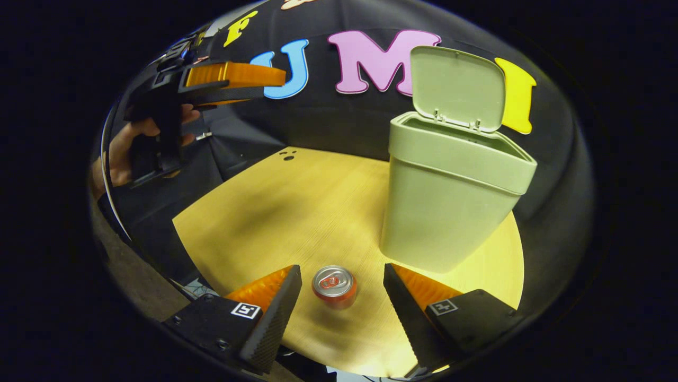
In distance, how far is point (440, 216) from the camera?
0.639 feet

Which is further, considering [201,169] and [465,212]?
[201,169]

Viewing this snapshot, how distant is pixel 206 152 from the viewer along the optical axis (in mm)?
690

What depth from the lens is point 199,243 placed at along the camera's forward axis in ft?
1.129

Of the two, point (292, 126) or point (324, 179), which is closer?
point (324, 179)

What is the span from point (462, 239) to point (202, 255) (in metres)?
0.556

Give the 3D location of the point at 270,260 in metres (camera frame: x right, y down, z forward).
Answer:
(-0.145, 0.151, 0.319)

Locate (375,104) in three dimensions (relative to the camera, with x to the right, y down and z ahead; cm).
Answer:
(11.7, -34.1, 46.9)

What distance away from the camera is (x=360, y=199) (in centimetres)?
47.5

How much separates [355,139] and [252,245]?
54.3 cm

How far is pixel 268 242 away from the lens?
36.0cm

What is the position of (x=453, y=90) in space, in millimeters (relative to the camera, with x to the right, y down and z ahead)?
(213, -226, 203)

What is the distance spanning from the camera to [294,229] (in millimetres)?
393

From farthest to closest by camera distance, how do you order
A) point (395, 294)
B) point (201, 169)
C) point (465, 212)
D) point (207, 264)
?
1. point (201, 169)
2. point (207, 264)
3. point (465, 212)
4. point (395, 294)

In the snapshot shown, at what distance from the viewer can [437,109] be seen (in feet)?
0.835

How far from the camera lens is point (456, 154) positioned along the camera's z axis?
136mm

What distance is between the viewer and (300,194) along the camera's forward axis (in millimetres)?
506

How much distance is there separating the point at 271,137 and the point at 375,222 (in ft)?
2.458

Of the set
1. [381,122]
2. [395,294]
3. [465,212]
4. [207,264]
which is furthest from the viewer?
[381,122]

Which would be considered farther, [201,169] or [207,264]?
[201,169]

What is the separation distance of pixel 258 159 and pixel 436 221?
940 mm

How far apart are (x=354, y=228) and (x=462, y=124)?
0.351m

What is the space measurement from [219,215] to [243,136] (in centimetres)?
57.9
